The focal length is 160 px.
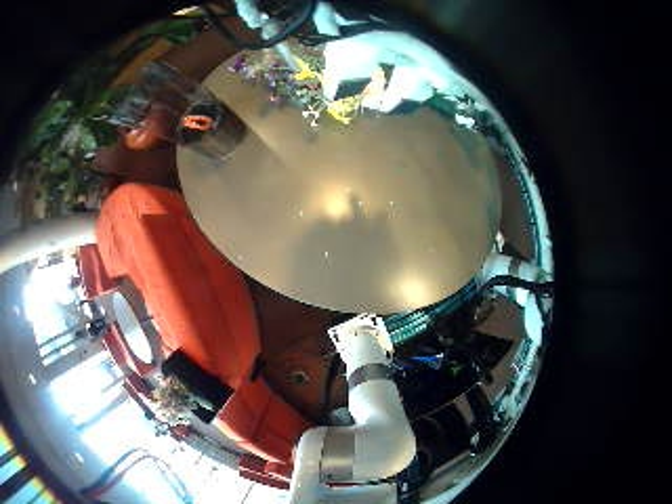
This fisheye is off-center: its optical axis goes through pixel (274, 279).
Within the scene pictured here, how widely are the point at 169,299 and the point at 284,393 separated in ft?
4.759

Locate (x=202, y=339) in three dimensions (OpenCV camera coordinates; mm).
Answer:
(-328, 279, 670)

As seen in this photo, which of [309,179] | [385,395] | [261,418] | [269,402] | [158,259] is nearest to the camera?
[385,395]

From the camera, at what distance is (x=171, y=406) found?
607 mm

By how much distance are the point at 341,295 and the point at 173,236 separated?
0.833 metres

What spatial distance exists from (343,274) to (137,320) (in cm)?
180.8

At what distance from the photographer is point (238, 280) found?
105.6cm

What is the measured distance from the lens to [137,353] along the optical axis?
1.435 meters

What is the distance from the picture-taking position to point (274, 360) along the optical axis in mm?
1309

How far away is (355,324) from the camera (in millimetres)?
344

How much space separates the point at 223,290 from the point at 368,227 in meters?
0.815

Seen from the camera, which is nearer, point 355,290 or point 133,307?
point 355,290

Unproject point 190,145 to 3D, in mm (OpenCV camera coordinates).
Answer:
(-156, -253, 215)

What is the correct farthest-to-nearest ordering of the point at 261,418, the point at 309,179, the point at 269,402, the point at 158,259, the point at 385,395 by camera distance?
the point at 269,402 > the point at 261,418 > the point at 158,259 > the point at 309,179 > the point at 385,395

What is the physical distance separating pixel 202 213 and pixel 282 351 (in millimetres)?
1225

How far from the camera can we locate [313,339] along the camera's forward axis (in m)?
1.139

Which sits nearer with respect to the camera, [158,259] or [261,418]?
[158,259]

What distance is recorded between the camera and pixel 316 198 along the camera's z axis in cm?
25.7

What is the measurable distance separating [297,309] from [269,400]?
1.004 meters

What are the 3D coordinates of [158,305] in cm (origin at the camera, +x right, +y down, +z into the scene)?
(-58.5, 13.3, 68.9)

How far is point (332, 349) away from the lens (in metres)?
1.111

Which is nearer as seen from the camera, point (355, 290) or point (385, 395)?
point (385, 395)

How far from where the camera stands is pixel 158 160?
1277 millimetres
